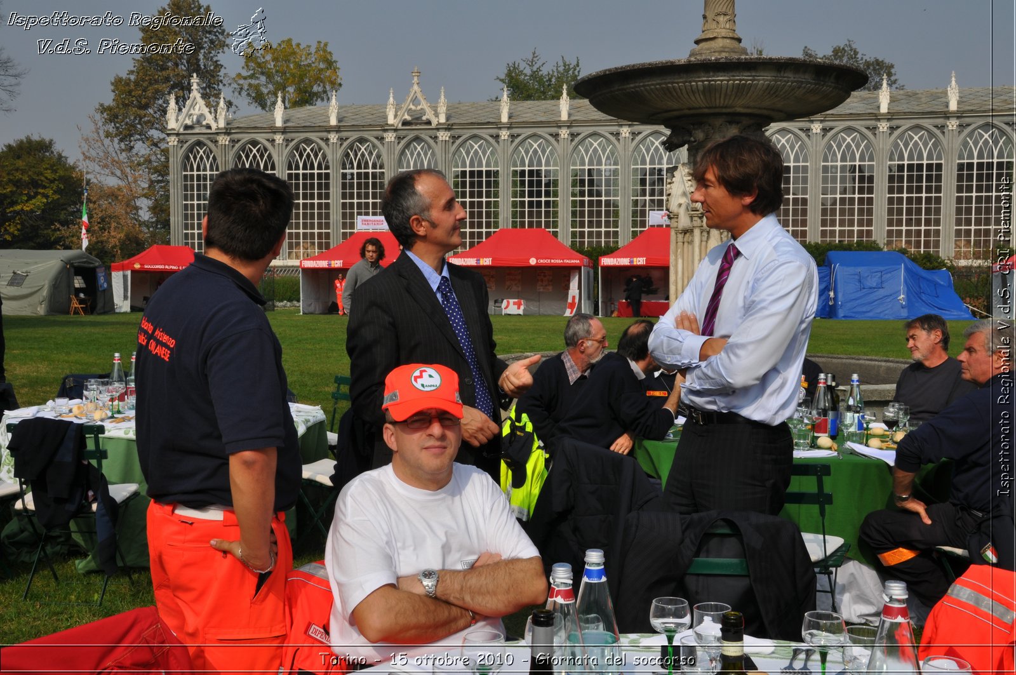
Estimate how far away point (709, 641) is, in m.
2.508
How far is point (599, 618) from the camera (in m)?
2.418
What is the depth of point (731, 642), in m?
2.023
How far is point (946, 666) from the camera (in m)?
2.225
